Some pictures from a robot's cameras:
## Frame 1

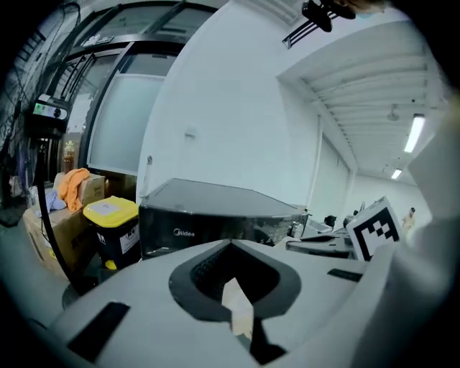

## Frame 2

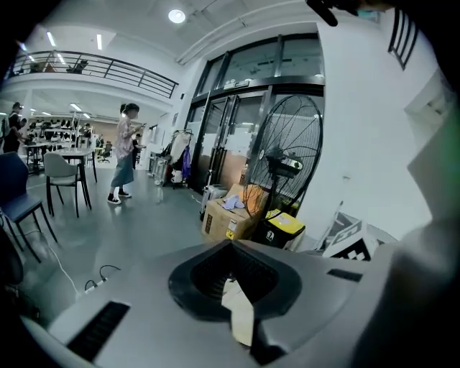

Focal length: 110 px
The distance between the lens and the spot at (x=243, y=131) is 1962 mm.
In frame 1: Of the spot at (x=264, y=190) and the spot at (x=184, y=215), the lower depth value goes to the spot at (x=184, y=215).
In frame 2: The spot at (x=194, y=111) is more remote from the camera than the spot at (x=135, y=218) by 1930 mm.
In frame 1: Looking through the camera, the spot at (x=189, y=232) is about 221 mm away.
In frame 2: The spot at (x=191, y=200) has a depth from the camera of 2214 mm.
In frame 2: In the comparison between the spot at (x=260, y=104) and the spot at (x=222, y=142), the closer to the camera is the spot at (x=260, y=104).
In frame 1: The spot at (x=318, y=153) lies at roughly 1545 mm from the camera.
